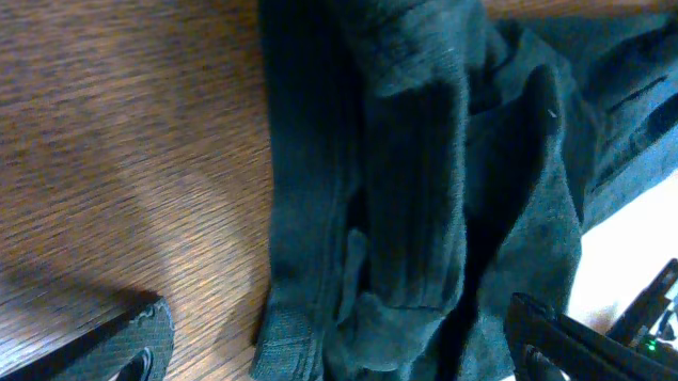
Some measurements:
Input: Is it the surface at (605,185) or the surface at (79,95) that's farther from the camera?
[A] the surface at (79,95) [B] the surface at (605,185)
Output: [B]
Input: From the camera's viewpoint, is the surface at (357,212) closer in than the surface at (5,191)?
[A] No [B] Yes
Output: [A]
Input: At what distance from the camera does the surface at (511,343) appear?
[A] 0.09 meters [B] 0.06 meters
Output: [A]
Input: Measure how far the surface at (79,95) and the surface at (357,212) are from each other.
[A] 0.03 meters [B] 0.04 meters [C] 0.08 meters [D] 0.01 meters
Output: [C]
